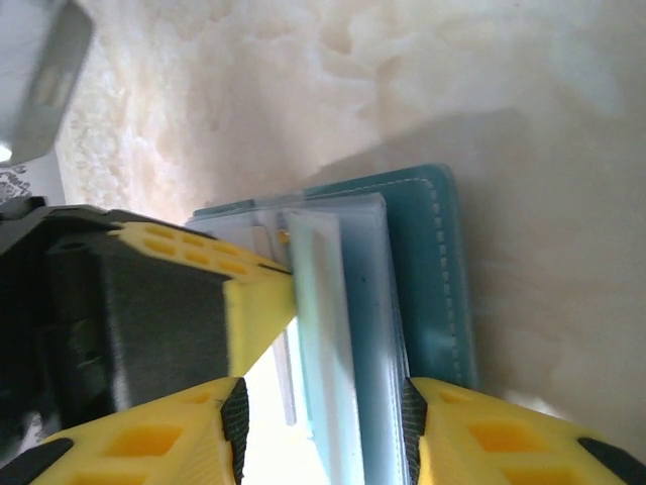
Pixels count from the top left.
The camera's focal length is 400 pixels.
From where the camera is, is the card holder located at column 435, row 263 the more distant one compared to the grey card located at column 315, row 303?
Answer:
No
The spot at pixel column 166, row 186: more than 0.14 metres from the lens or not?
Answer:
Yes
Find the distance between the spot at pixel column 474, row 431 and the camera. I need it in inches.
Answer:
2.7 inches
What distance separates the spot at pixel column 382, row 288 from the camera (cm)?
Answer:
10.2 centimetres
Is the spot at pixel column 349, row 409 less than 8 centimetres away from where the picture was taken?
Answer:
No
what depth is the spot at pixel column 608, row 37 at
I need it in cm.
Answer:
6.9 centimetres
